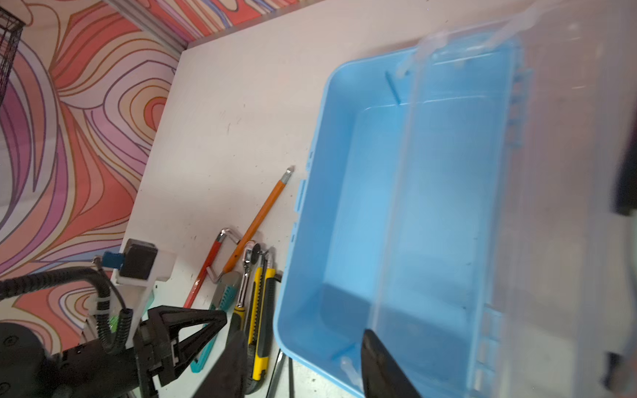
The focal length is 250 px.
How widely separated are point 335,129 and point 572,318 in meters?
0.237

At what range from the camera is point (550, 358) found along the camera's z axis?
0.617 ft

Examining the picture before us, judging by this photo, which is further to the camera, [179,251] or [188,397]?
[179,251]

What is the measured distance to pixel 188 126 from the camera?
543 mm

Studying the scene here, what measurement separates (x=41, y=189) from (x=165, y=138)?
0.280m

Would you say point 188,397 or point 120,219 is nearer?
point 188,397

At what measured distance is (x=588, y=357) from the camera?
180mm

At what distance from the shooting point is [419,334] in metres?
0.228

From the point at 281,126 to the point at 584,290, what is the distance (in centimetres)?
35.8

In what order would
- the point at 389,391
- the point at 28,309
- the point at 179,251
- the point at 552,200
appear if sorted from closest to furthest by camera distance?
the point at 389,391 → the point at 552,200 → the point at 179,251 → the point at 28,309

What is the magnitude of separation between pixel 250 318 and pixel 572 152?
352mm

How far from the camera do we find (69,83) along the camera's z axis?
1.700 ft

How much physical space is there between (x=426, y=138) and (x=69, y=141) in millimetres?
744

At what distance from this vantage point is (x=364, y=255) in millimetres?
270

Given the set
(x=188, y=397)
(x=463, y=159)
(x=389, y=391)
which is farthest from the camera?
(x=188, y=397)

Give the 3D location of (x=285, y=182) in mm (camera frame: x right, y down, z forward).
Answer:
(-49, -22, 350)

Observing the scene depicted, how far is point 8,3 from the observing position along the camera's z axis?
0.433m

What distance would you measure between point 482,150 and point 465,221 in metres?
0.064

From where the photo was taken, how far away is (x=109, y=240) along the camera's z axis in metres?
0.622

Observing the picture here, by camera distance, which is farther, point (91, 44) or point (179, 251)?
point (91, 44)

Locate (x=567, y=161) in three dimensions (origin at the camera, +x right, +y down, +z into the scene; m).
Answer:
(0.194, -0.027, 0.210)

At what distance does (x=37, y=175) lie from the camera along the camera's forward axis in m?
0.495

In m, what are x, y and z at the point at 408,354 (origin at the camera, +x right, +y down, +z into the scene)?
(0.080, 0.132, 0.228)
